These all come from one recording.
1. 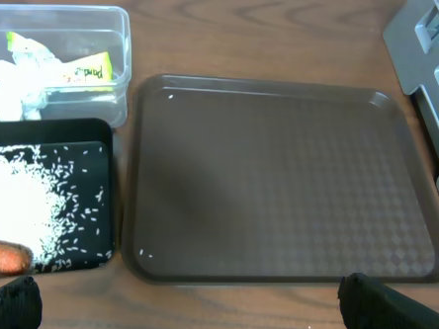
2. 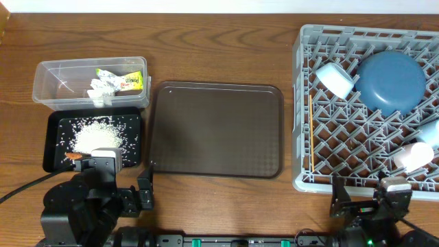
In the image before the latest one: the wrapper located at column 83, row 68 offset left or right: 15 centimetres left.
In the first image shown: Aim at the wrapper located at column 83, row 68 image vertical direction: Up.
